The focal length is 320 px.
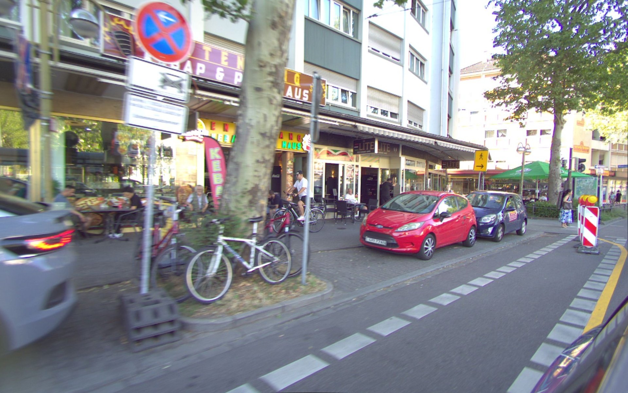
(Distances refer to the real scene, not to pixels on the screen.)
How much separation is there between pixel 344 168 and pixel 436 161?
10.7 metres

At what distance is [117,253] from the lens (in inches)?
243

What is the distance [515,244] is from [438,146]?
951cm

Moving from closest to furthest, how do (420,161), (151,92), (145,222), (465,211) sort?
(151,92)
(145,222)
(465,211)
(420,161)

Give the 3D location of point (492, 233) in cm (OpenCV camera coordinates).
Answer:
(539, 117, 956)

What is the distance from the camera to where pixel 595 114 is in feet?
118

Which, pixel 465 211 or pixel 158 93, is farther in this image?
pixel 465 211

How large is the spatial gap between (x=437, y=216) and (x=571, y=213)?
10191mm

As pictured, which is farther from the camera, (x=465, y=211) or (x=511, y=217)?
(x=511, y=217)

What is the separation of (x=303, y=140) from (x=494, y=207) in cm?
668

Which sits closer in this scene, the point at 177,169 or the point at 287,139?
the point at 177,169

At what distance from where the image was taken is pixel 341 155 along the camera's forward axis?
44.5 feet

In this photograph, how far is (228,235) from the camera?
4311 mm

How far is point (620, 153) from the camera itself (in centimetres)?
3871

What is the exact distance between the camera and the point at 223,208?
459 cm

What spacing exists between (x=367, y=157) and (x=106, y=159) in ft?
36.5

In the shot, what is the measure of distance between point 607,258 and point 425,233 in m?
4.41

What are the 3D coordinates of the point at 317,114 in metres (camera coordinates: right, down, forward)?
(0.11, -1.07, 4.60)

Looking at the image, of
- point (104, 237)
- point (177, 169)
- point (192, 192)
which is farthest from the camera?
point (177, 169)

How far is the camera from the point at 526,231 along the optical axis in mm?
11550

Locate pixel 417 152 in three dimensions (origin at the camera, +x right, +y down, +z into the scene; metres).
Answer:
(5.90, -2.14, 17.85)

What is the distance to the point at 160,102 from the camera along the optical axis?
3.43 metres

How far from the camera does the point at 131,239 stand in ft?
24.7
